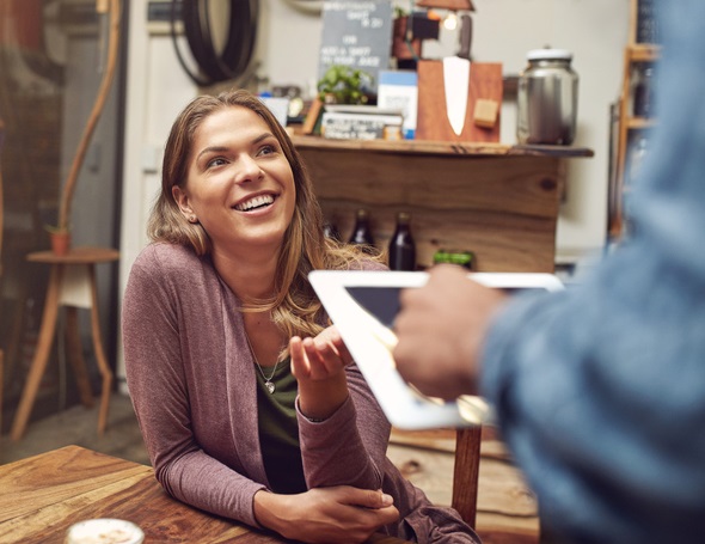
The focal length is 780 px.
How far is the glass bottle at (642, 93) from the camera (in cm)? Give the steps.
Edge pixels: (643, 62), (642, 117)
Actual span ≈ 21.8 cm
Span in the image = sqrt((643 - 642)^2 + (117 - 62)^2) = 55 px
Depth = focal length * actual span / span in the image = 780 * 21.8 / 55 = 309.2 cm
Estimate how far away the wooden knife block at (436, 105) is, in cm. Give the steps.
Edge pixels: (417, 99), (502, 99)
Actual span ≈ 27.0 cm
Span in the image = 502 - 417 = 85 px
Depth = focal length * actual span / span in the image = 780 * 27.0 / 85 = 247.8 cm
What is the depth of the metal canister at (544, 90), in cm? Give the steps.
Edge pixels: (549, 47), (546, 144)
Actual span ≈ 29.8 cm
Span in the image = sqrt((549 - 546)^2 + (144 - 47)^2) = 97 px
Depth = focal length * actual span / span in the image = 780 * 29.8 / 97 = 239.6 cm
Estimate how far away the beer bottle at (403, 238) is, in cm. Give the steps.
Edge pixels: (402, 212), (401, 270)
Actual span ≈ 19.8 cm
Span in the image = sqrt((402 - 401)^2 + (270 - 212)^2) = 58 px
Depth = focal length * actual span / span in the image = 780 * 19.8 / 58 = 266.3 cm
